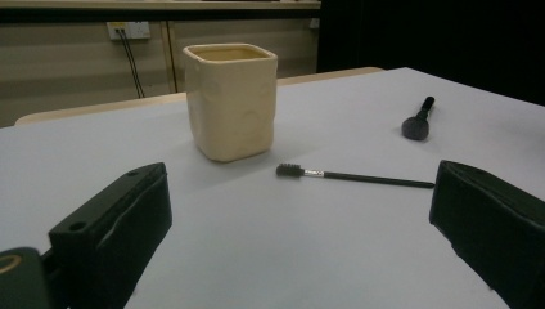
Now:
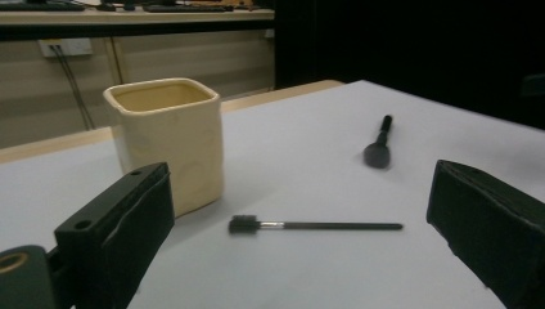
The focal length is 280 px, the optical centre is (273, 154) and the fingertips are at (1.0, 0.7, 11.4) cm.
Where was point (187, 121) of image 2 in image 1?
[250, 73]
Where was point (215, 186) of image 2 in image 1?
[266, 137]
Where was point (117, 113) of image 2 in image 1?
[196, 63]
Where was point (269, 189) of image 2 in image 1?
[312, 147]
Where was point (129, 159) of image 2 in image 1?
[200, 103]
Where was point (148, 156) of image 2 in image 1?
[216, 100]
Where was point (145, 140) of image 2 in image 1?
[216, 86]
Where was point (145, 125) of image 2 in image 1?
[218, 73]
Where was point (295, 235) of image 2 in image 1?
[334, 183]
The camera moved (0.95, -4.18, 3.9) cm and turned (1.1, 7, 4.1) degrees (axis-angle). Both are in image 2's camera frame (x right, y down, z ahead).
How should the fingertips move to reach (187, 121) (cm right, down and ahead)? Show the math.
Same point in image 1: (250, 73)
Lens distortion: small
With the camera's turn undone = (250, 73) rotated by (-1.1, -7, -4.1) degrees = (210, 80)
Shift in y = 80 - 121 = -41 px
Pixels from centre = 80 - 154 = -74 px
Depth = (focal length * move down - pixels from centre * move ahead) / shift = (280 * (-4.18) - (-74) * 3.9) / (-41) = (-1170.4 - (-288.6)) / (-41) = -881.8 / (-41) = 21.5 cm
Right of the camera = (x - centre x) * depth / focal length = (187 - 273) * 21.5 / 280 = -6.6 cm
Down from the camera = (y - centre y) * depth / focal length = (121 - 154) * 21.5 / 280 = -2.5 cm
From the fingertips = (right, down, depth) - fingertips = (-6.6, -2.5, 21.5) - (1.0, 0.7, 11.4) = (-7.6, -3.2, 10.1) cm
Between the fingers? no
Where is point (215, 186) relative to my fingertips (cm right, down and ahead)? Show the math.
Same point in image 1: (266, 137)
Lens distortion: small
With the camera's turn undone = (266, 137) rotated by (-1.1, -7, -4.1) degrees = (231, 144)
Shift in y = 144 - 186 = -42 px
Pixels from centre = 144 - 154 = -10 px
Depth = (focal length * move down - pixels from centre * move ahead) / shift = (280 * (-4.18) - (-10) * 3.9) / (-42) = (-1170.4 - (-39)) / (-42) = -1131.4 / (-42) = 26.9 cm
Right of the camera = (x - centre x) * depth / focal length = (215 - 273) * 26.9 / 280 = -5.6 cm
Down from the camera = (y - centre y) * depth / focal length = (186 - 154) * 26.9 / 280 = 3.1 cm
From the fingertips = (right, down, depth) - fingertips = (-5.6, 3.1, 26.9) - (1.0, 0.7, 11.4) = (-6.6, 2.4, 15.5) cm
Between the fingers? no
